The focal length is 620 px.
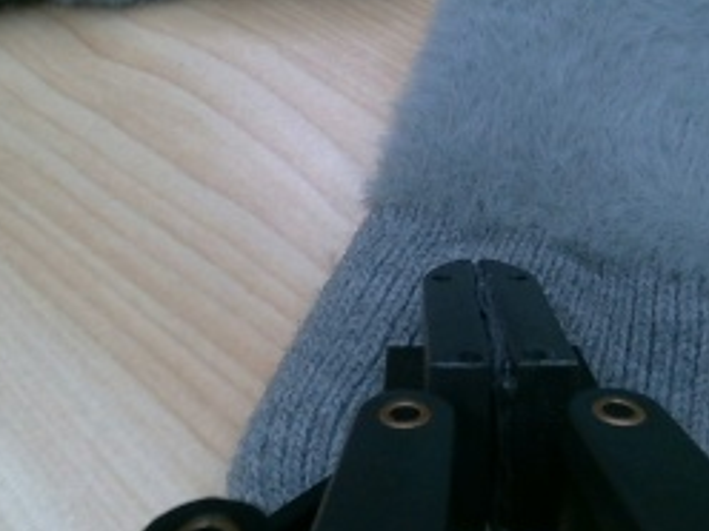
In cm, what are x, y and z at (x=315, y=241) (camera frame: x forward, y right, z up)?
(15.1, -0.9, 0.6)

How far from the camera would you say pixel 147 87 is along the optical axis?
17.6 cm

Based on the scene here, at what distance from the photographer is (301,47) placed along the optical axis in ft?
0.583

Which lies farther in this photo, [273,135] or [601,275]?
[273,135]

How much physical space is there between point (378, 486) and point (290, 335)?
0.274 feet

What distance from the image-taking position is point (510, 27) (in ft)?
0.539

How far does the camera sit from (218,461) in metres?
0.131

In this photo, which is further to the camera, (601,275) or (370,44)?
(370,44)

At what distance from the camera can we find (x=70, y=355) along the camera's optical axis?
0.473ft

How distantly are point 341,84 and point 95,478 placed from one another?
0.112m

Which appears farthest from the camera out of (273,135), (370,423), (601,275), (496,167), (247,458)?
(273,135)

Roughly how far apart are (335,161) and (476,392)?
0.096 meters

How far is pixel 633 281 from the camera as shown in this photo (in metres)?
0.120

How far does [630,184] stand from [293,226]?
79 millimetres

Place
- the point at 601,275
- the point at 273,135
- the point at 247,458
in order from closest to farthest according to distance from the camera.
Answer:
the point at 247,458 < the point at 601,275 < the point at 273,135

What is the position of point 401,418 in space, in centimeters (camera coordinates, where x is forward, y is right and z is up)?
(7.1, 0.6, -1.8)

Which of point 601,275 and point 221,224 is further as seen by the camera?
point 221,224

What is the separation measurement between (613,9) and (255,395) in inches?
5.35

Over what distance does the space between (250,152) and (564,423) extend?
117mm

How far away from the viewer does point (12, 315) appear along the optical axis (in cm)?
15.0

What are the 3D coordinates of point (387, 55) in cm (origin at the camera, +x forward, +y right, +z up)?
(17.4, 1.0, 5.9)

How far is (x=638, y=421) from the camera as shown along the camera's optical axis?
2.58 inches

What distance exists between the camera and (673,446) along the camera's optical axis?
0.198 ft
